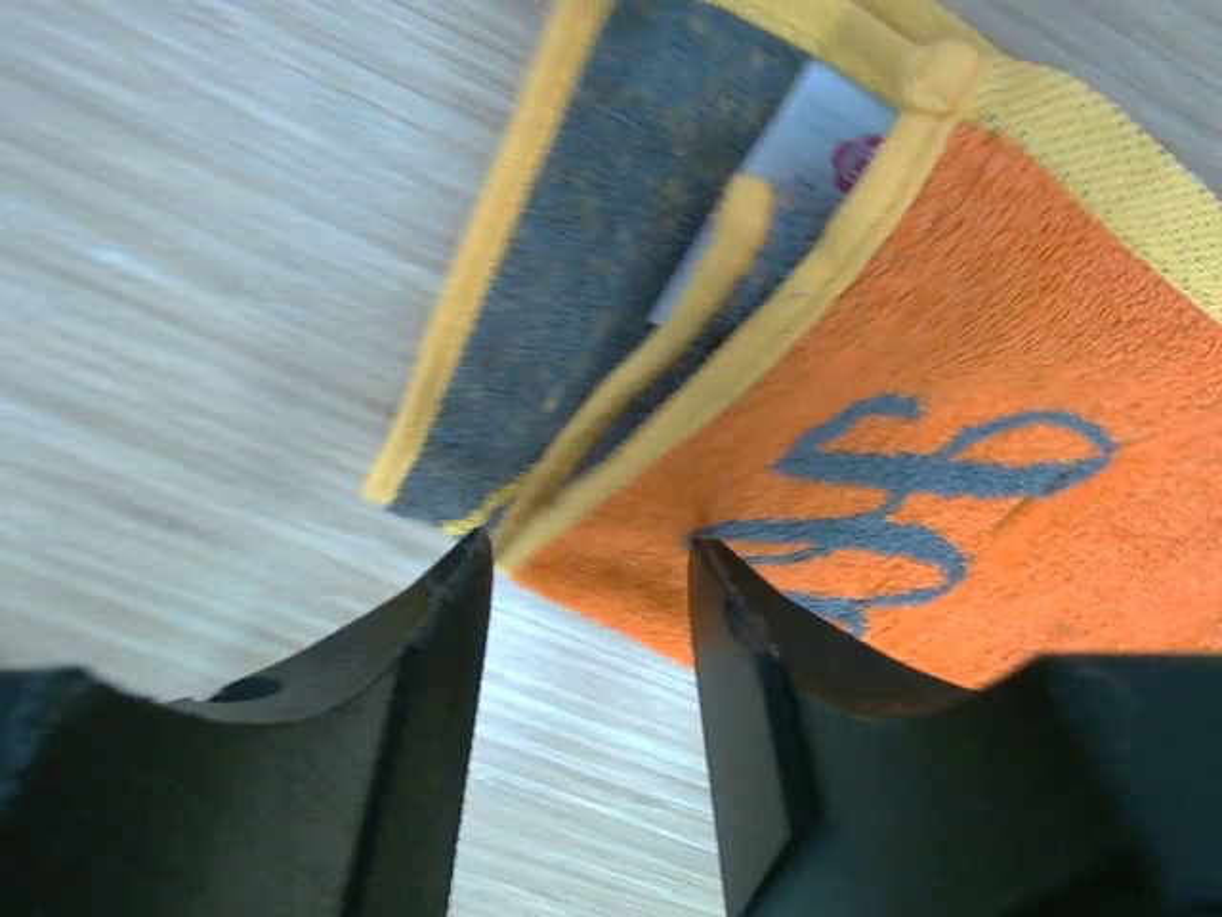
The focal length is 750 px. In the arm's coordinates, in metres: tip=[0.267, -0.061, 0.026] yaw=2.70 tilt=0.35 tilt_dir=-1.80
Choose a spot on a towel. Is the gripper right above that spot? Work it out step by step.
Towel: pixel (930, 396)
Spot straight below the gripper: (597, 544)
Gap right in the picture ≈ 0.058 m
Gap up in the picture ≈ 0.035 m
Picture right, in the arm's axes = (cos(yaw), sin(yaw)) = (cos(2.70), sin(2.70)) = (-0.904, 0.427)
Picture up, in the arm's axes = (-sin(yaw), cos(yaw)) = (-0.427, -0.904)
Move = gap right × picture right + gap up × picture up = 0.058 × (-0.904, 0.427) + 0.035 × (-0.427, -0.904) = (-0.067, -0.007) m
Target = tip + move = (0.267, -0.061) + (-0.067, -0.007) = (0.200, -0.068) m
Distance to move = √((-0.067)² + (-0.007)²) = 0.067 m
Lined up (within 0.02 m)? 0.067 ≥ 0.02, so no
